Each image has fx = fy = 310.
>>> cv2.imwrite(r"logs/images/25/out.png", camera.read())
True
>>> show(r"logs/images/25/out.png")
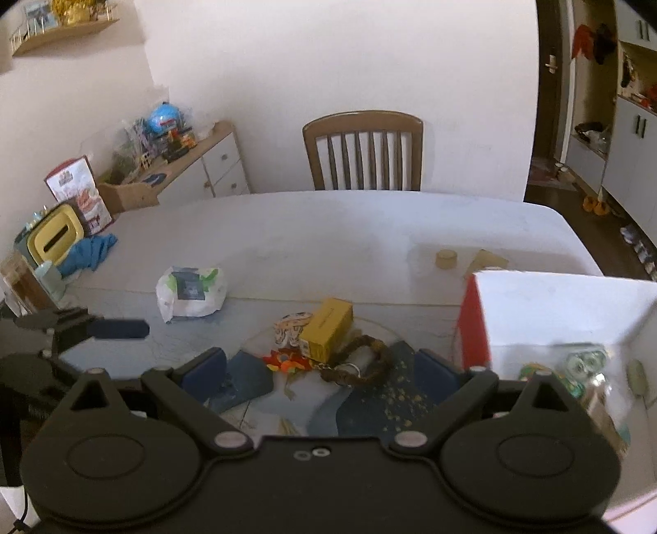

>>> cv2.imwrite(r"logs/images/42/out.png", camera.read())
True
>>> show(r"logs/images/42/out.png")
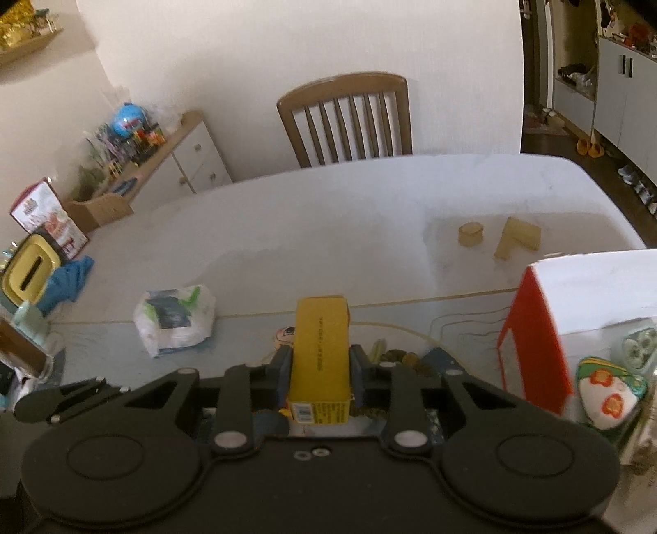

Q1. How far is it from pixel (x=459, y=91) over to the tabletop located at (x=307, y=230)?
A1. About 98.3 centimeters.

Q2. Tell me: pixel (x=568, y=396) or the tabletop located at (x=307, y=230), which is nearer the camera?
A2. Pixel (x=568, y=396), by the look of it.

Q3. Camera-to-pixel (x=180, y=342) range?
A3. Around 33.0 centimeters.

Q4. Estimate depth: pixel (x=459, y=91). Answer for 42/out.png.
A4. Around 91.4 centimeters.

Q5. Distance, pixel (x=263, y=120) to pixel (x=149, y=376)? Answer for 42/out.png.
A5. Roughly 105.9 centimeters in a straight line.

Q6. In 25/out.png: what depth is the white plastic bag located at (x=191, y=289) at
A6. Depth: 40.3 centimeters.

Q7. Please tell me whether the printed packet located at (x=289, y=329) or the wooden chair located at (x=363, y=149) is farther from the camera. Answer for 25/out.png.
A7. The wooden chair is deeper.

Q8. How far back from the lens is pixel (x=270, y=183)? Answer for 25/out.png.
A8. It's 136.1 centimeters away.

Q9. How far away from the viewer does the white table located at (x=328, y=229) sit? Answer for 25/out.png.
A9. Roughly 51.6 centimeters.

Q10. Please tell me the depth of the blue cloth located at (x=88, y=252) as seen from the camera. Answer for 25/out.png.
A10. Depth: 56.4 centimeters.

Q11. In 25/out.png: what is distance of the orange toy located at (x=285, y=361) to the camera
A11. Maybe 32.2 centimeters.

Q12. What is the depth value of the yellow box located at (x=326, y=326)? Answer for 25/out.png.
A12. I'd estimate 32.1 centimeters.

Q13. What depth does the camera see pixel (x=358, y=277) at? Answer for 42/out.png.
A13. Its depth is about 34.3 centimeters.

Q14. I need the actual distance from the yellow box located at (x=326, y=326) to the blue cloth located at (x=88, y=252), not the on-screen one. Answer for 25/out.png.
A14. The distance is about 61.9 centimeters.

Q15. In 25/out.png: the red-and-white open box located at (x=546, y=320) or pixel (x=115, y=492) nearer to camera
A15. That would be pixel (x=115, y=492).

